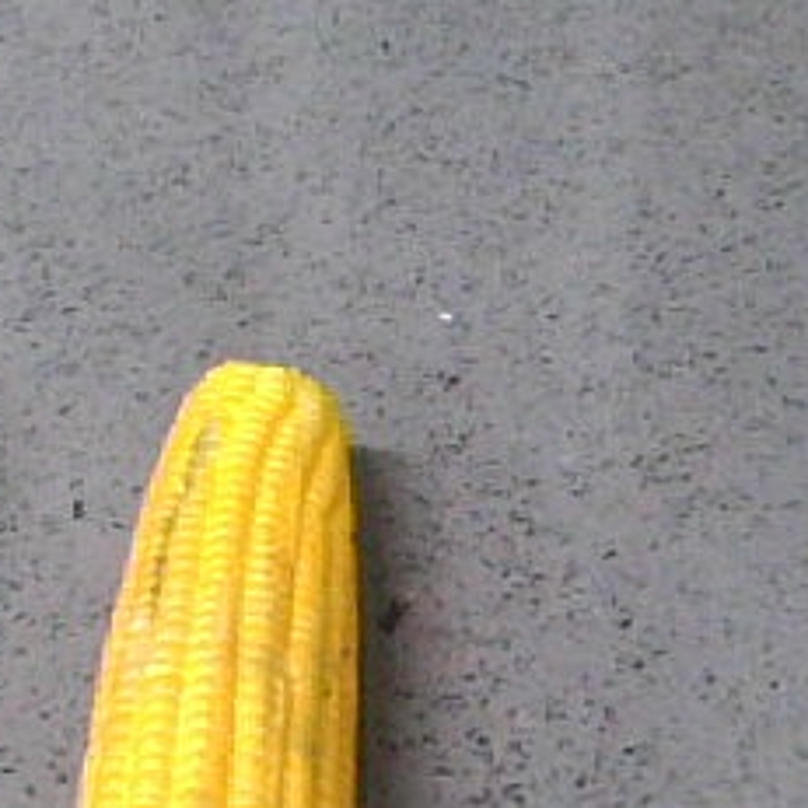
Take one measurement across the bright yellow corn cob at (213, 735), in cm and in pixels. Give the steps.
Physical size ≈ 4.7 cm
Opposite edges: (97, 720), (353, 754)
Size in the image = √((353 - 97)² + (754 - 720)²) = 258 px
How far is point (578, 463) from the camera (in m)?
0.400
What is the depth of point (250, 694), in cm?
30.5
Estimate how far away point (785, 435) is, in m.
0.401
